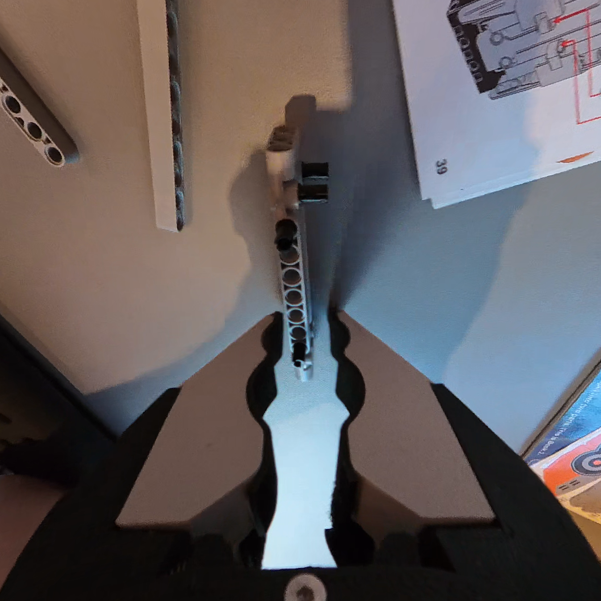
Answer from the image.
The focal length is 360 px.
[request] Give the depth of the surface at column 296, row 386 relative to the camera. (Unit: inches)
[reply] Its depth is about 7.1 inches.
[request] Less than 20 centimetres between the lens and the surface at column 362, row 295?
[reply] Yes.
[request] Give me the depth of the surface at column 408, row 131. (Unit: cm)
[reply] 11.6 centimetres or so.
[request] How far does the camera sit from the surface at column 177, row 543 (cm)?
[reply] The camera is 5.7 centimetres from the surface at column 177, row 543.
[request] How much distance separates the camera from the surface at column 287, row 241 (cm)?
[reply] 11.3 centimetres from the camera.
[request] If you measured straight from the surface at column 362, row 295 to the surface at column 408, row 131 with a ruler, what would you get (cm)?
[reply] Straight line: 5.9 centimetres.
